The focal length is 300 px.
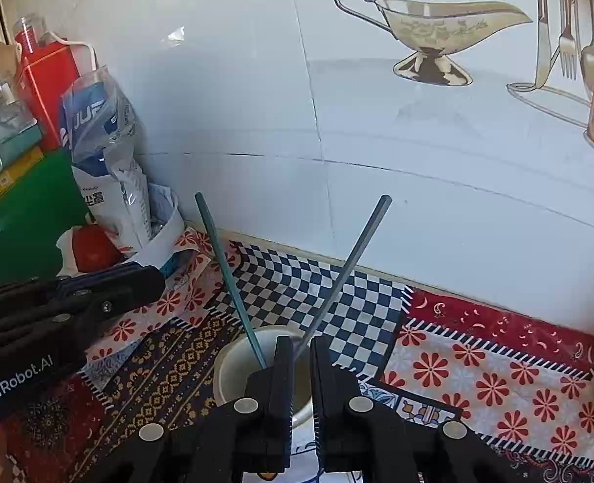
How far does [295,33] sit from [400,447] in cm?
25.9

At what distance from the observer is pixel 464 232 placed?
0.787 feet

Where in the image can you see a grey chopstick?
[349, 267]

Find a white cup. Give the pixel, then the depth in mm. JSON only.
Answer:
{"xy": [226, 369], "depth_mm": 222}

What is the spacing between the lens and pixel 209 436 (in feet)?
0.188

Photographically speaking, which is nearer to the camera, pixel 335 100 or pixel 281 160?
pixel 335 100

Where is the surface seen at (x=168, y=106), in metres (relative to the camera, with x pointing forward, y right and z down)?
(0.325, -0.158, -0.171)

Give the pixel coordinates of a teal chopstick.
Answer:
[222,262]

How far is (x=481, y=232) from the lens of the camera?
0.229 m

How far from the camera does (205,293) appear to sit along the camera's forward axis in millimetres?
411

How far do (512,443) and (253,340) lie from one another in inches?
10.82

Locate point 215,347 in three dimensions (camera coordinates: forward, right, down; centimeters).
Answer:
(34.1, -10.0, 12.7)

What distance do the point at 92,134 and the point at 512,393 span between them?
52.6cm

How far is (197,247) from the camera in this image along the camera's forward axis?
387 millimetres

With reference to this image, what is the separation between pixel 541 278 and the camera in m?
0.212

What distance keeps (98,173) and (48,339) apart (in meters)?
0.282

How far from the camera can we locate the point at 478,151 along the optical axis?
0.189 meters

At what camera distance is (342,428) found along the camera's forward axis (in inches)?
2.59

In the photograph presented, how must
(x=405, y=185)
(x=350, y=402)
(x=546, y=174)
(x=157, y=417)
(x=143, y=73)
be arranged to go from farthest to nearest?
(x=143, y=73), (x=157, y=417), (x=405, y=185), (x=546, y=174), (x=350, y=402)

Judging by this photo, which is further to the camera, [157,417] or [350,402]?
[157,417]
